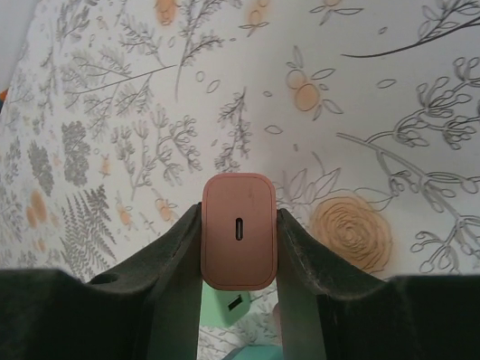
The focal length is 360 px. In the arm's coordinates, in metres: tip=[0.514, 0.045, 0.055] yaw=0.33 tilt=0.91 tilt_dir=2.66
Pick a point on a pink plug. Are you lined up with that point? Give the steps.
Pink plug: pixel (239, 248)
Spot straight below the gripper: (292, 193)
Gap right in the image ≈ 0.017 m, ignoring height (the point only appears left of the landing spot because of the viewpoint)
Gap up in the image ≈ -0.003 m
Image right, in the arm's axes = (cos(yaw), sin(yaw)) = (cos(0.33), sin(0.33)) = (0.946, 0.324)
Image up, in the arm's axes = (-sin(yaw), cos(yaw)) = (-0.324, 0.946)
Move = gap right * image right + gap up * image up = 0.017 * (0.946, 0.324) + (-0.003) * (-0.324, 0.946) = (0.017, 0.003) m
Goal = tip + move = (0.514, 0.045) + (0.017, 0.003) = (0.531, 0.048) m
Length of the move = sqrt(0.017^2 + 0.003^2) = 0.017 m
Lined up (within 0.02 m)? 0.017 < 0.02, so yes
